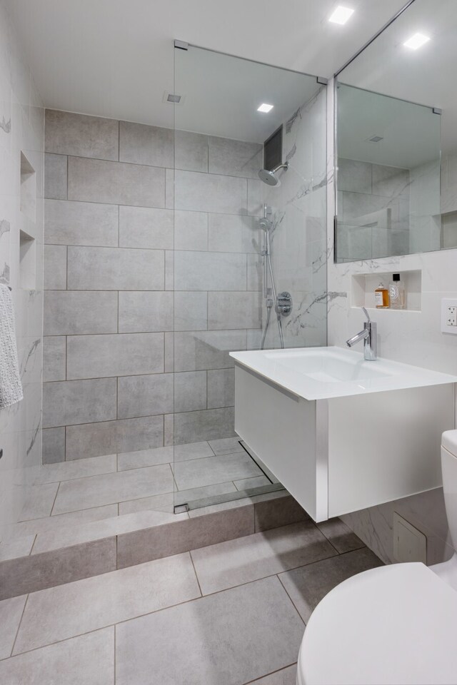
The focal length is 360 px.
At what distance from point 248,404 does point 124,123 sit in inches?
83.4

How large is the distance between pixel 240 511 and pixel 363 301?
3.93ft

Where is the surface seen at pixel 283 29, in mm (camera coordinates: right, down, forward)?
(246, -1411, 1618)

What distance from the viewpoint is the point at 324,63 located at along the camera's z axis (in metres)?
1.83

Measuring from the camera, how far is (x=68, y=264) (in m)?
2.39

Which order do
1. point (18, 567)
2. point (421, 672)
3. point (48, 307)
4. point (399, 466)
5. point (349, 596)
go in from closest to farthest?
point (421, 672) → point (349, 596) → point (399, 466) → point (18, 567) → point (48, 307)

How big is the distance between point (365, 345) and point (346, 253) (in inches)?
20.9

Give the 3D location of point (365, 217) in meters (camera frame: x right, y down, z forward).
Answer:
(0.66, -0.60, 1.73)

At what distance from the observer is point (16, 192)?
1706 millimetres

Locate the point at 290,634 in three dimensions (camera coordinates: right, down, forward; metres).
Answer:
(0.22, 1.04, 1.28)

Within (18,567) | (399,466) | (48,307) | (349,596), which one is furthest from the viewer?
(48,307)

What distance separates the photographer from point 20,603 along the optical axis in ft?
4.67

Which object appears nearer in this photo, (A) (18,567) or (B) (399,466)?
(B) (399,466)

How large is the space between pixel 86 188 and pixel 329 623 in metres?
2.58

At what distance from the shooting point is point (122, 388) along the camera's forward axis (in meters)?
2.55

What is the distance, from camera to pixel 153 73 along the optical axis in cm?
194

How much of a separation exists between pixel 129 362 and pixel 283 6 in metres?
2.09

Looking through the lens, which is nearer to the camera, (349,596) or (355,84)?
(349,596)

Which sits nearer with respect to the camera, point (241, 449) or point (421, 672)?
point (421, 672)

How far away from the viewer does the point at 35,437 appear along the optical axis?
2.20 m

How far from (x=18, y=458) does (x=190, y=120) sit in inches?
74.2

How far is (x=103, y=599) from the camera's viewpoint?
1.44 metres

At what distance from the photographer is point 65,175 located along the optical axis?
235 centimetres
